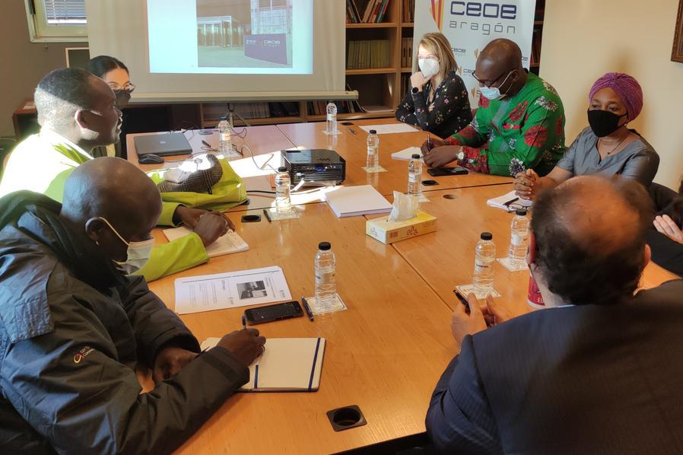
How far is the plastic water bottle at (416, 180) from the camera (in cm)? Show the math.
Endpoints: (420, 154), (418, 201)
Actual size ≈ 22.0 cm
Apparent size = √((420 - 418)² + (201 - 154)²) = 47 px
Focal length ≈ 600 px
Distance = focal length × actual size / apparent size = 600 × 22.0 / 47 = 280.9 cm
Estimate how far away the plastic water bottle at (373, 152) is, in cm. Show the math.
Endpoints: (372, 129), (372, 171)
Actual size ≈ 22.4 cm
Apparent size = 171 - 129 = 42 px
Distance = focal length × actual size / apparent size = 600 × 22.4 / 42 = 320.0 cm
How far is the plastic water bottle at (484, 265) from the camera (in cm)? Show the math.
Endpoints: (483, 231), (485, 298)
Actual size ≈ 21.5 cm
Apparent size = √((485 - 483)² + (298 - 231)²) = 67 px
Distance = focal length × actual size / apparent size = 600 × 21.5 / 67 = 192.5 cm
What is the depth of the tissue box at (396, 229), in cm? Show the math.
Endpoints: (365, 233), (436, 223)
Actual size ≈ 27.8 cm
Apparent size = √((436 - 365)² + (233 - 223)²) = 72 px
Distance = focal length × actual size / apparent size = 600 × 27.8 / 72 = 231.7 cm
